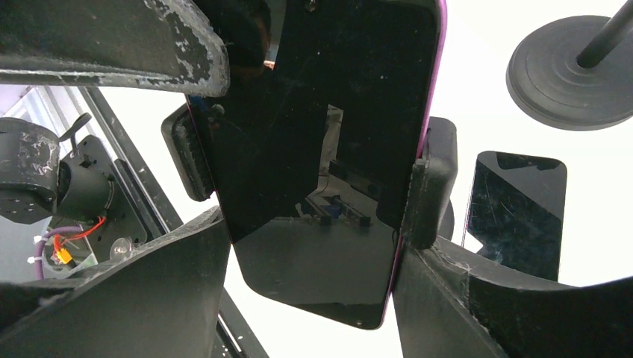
Q: In the approach direction, what's the distance between the fingertips and the black stand at (570, 87)?
A) 15.5 centimeters
B) 53.1 centimeters
C) 28.7 centimeters
A: A)
Q: How far is the phone at (313, 130) from me, looking through this camera?
A) 4.8 centimeters
B) 8.9 centimeters
C) 2.6 centimeters
A: B)
Q: How much left-right adjustment before the fingers are lined up with the black stand at (570, 87)?
A) left by 22.4 centimeters
B) right by 22.4 centimeters
A: B)
Q: If I wanted my jaws lined up with the phone at (313, 130), how far would I slide sideways? (in cm)
A: Right by 0.2 centimeters.
